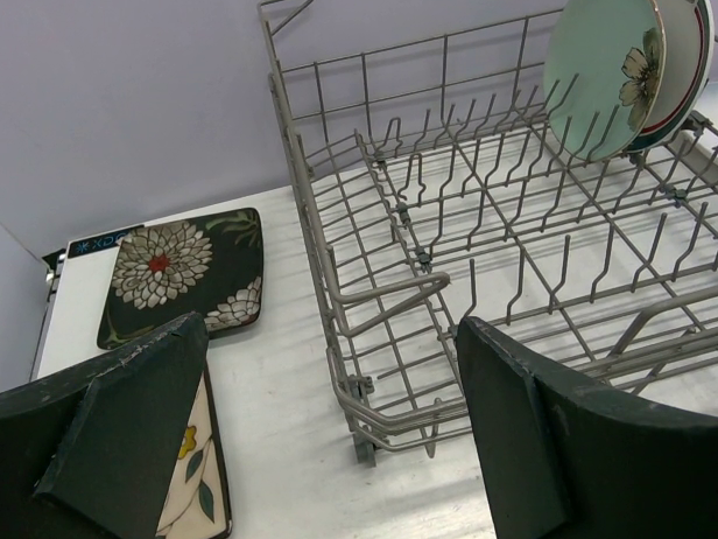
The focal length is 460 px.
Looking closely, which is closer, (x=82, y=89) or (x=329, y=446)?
(x=329, y=446)

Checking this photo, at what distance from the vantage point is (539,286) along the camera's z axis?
50.6 centimetres

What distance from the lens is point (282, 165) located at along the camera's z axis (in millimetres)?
654

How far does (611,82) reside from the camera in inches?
20.66

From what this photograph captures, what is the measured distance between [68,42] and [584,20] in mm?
582

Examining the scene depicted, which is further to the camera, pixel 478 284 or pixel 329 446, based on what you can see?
pixel 478 284

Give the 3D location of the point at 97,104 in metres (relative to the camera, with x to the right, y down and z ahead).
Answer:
(-0.309, -0.195, 0.527)

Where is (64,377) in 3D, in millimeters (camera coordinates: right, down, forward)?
(-59, 22, 90)

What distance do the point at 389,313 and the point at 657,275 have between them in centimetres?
37.1

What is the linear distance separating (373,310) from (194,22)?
37.4 centimetres

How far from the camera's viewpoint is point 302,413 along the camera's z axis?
1.478 feet

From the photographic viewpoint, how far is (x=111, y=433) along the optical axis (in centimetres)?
9.0

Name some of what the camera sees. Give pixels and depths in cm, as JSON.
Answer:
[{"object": "mint floral plate", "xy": [605, 67], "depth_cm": 53.1}, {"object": "rimmed white plate", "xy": [690, 48], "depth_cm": 47.5}]

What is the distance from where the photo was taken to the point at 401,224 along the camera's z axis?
1.868 ft

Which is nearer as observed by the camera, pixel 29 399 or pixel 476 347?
pixel 29 399

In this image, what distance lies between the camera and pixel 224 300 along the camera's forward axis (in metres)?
0.539

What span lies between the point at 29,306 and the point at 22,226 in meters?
0.111

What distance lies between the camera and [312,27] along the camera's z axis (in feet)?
1.757
